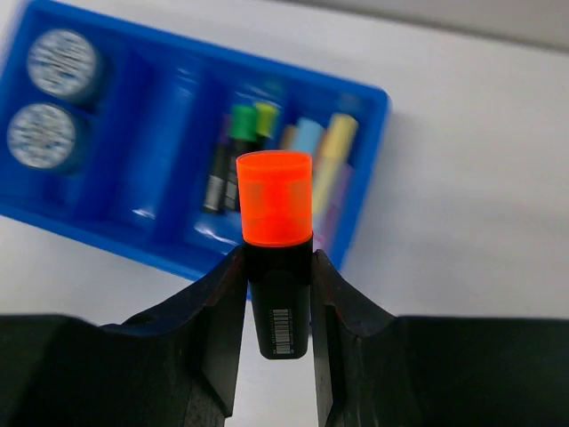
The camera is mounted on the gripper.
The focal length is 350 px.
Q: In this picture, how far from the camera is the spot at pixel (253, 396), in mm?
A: 363
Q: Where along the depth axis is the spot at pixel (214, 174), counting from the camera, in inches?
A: 14
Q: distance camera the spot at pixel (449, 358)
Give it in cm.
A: 3
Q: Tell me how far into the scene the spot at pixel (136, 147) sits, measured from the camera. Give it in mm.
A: 382
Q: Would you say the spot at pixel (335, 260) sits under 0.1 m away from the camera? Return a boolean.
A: False
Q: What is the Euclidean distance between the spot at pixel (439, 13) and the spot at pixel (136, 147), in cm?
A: 35
